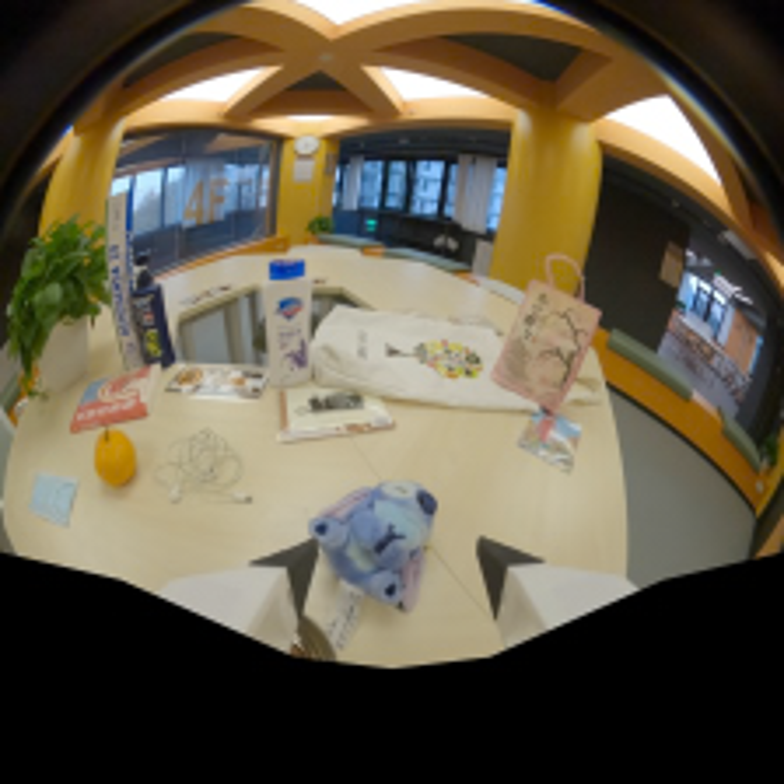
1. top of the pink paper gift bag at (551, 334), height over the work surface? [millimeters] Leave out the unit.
189
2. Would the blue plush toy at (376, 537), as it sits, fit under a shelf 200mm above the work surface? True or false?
True
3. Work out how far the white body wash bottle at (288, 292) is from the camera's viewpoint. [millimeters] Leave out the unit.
401
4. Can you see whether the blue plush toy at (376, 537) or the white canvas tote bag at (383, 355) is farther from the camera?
white canvas tote bag
